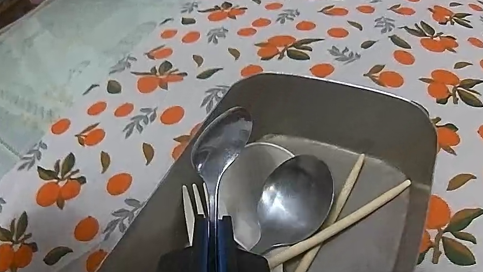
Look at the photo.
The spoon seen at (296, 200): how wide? 0.039 m
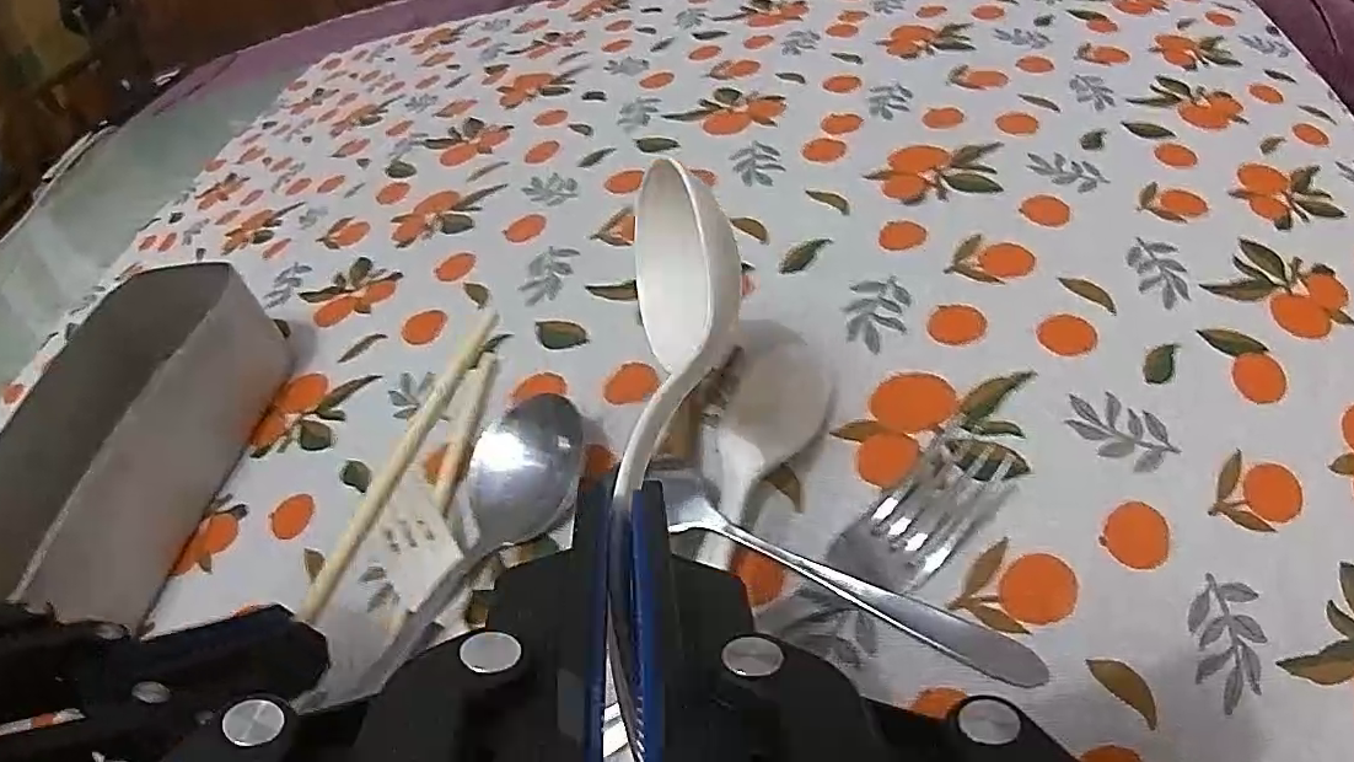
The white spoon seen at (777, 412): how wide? 0.029 m
